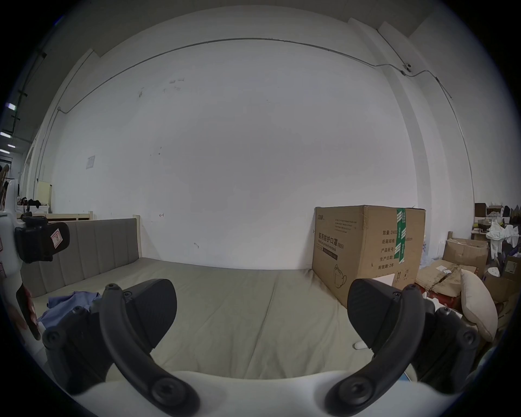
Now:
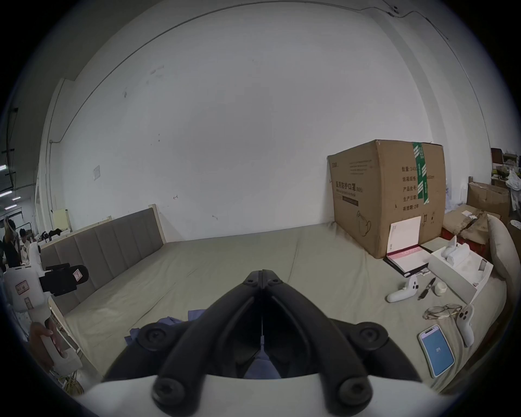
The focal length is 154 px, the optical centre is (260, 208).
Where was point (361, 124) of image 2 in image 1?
[352, 181]
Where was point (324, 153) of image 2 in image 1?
[312, 204]
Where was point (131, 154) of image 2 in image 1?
[129, 158]
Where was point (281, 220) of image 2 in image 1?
[260, 260]
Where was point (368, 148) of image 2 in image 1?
[355, 211]
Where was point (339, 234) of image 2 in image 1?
[314, 283]
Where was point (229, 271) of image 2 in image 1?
[205, 303]
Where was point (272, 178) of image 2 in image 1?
[259, 219]
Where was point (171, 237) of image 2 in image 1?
[148, 253]
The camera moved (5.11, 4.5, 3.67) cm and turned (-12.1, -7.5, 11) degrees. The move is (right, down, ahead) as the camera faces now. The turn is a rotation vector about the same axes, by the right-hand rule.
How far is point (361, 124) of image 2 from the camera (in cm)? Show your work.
In image 1: (352, 181)
Lens distortion: too large to triangulate
Depth ≈ 92.8 cm
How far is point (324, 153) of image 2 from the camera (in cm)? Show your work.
In image 1: (312, 204)
Lens distortion: too large to triangulate
Depth ≈ 102.6 cm
